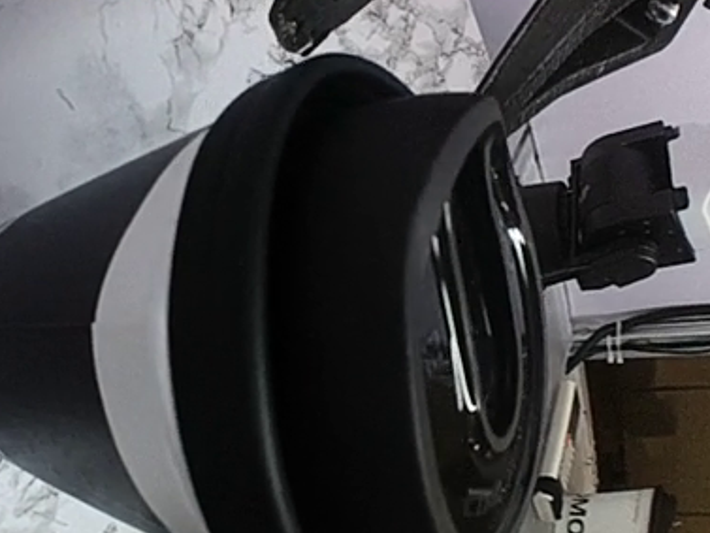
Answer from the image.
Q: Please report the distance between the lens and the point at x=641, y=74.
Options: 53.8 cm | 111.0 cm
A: 53.8 cm
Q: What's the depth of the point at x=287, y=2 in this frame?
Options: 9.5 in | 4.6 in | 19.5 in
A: 4.6 in
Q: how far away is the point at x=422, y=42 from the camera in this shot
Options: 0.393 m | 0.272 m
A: 0.393 m
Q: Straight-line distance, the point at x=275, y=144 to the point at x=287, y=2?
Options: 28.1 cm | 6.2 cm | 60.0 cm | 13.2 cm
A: 6.2 cm
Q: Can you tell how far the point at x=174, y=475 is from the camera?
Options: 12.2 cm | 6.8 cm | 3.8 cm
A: 6.8 cm
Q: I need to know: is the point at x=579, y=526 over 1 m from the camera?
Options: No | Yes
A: No
